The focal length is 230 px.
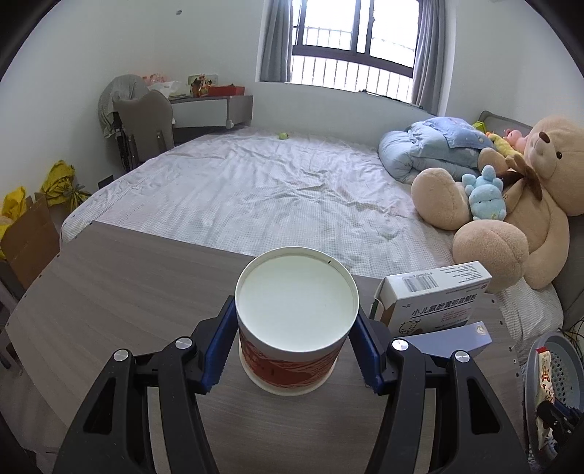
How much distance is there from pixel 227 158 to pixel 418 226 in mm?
805

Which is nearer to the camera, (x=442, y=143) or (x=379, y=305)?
(x=379, y=305)

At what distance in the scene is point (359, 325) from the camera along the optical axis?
0.290ft

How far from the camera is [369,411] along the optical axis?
150 mm

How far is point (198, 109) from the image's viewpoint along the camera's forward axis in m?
1.145

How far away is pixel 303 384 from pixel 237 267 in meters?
0.200

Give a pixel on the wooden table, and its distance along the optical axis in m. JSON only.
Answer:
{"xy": [110, 292], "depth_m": 0.215}

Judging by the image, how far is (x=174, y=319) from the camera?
208 millimetres

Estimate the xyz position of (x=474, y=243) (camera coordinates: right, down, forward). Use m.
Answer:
(0.415, -0.001, 0.387)

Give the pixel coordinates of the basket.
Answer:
(558,394)

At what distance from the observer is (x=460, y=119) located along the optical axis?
2.872 feet

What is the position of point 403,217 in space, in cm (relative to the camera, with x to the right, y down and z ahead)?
(35.3, -8.6, 65.1)

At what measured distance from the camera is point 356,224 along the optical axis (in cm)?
58.0

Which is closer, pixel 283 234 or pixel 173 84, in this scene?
pixel 283 234

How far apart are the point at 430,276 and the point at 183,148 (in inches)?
47.91

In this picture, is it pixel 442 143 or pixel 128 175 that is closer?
pixel 128 175

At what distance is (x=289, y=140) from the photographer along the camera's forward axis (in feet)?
4.126

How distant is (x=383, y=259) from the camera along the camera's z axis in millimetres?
474

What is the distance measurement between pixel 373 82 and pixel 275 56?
1061mm
